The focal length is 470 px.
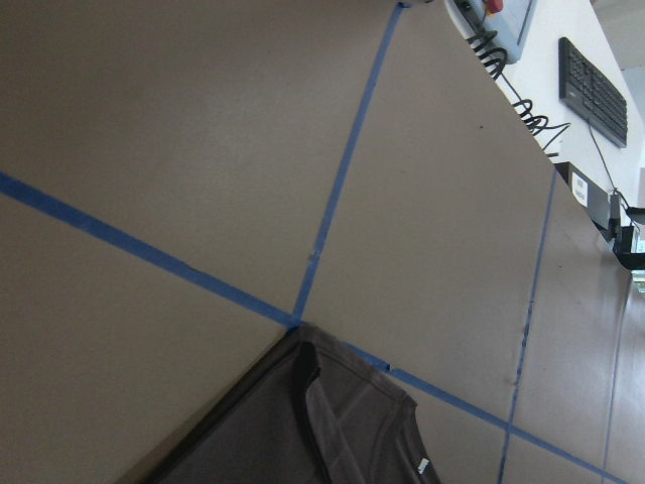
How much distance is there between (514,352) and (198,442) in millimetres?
465

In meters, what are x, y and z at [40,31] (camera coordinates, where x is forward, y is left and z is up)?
(0.258, 0.156, 0.118)

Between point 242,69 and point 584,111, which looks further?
point 584,111

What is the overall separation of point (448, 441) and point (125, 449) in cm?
36.4

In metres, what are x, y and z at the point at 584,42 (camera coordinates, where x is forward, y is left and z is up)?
(1.139, -0.637, 0.493)

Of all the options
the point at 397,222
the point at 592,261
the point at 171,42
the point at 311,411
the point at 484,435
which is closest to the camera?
the point at 171,42

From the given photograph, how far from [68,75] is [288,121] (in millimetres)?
161

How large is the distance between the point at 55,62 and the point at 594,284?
0.88m

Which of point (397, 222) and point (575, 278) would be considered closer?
point (397, 222)

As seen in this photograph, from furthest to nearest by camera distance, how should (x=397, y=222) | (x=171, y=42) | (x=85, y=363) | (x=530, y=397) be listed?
(x=530, y=397) → (x=397, y=222) → (x=171, y=42) → (x=85, y=363)

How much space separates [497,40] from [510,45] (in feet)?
0.16

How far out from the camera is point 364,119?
43.6cm

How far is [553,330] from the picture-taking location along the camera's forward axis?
0.72 meters

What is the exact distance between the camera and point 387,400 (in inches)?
17.67

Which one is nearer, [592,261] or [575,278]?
[575,278]

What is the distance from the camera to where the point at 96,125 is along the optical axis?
276 millimetres

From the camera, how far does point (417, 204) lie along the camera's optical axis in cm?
48.9

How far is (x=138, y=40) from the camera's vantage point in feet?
0.97

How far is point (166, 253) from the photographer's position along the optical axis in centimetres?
30.4

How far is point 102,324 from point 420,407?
336 mm

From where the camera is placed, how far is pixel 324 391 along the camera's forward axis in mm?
393

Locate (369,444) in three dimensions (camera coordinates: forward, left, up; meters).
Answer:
(0.431, -0.043, -0.184)

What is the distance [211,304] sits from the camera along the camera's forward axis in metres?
0.33
